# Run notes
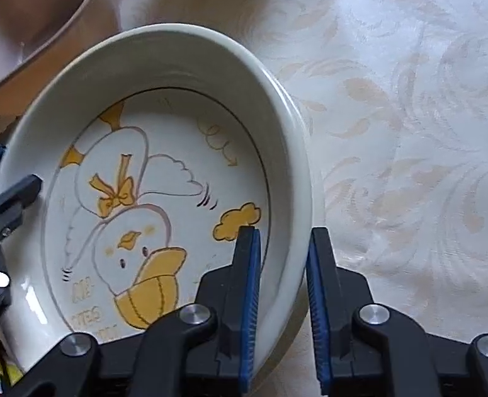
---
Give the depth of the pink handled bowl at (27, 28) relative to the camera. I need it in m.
0.273 metres.
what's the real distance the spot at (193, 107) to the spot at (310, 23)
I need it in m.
0.080 metres.
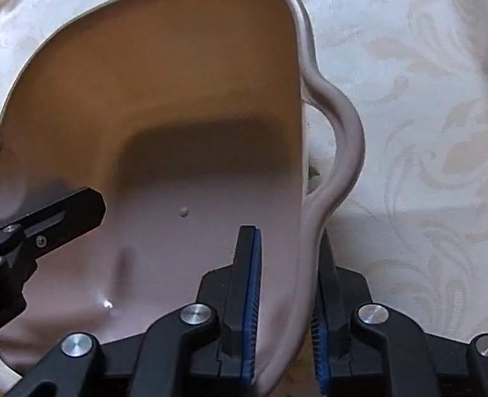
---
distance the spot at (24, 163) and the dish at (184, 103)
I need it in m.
0.075 metres.
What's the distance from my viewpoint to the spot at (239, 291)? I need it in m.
0.087 metres.
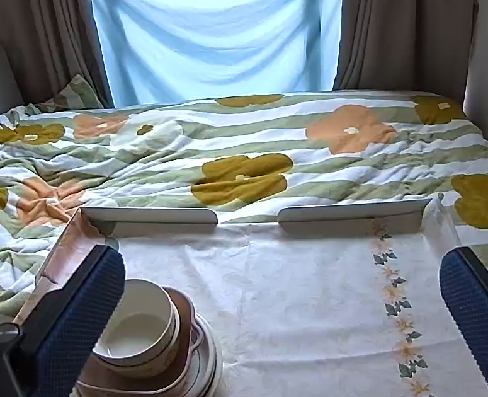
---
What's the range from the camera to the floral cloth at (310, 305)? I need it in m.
0.494 metres.
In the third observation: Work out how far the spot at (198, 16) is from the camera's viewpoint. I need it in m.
1.529 metres.
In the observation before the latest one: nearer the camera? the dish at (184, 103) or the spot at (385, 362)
The spot at (385, 362).
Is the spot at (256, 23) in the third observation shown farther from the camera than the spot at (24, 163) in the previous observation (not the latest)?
Yep.
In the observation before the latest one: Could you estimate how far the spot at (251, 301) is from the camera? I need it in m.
0.085 metres.
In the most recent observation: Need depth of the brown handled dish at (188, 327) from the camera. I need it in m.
0.405 metres.
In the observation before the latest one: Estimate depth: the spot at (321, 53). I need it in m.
0.156 metres.
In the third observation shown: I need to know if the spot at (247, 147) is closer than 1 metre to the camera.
Nope.
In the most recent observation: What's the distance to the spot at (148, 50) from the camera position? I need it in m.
1.605 metres.
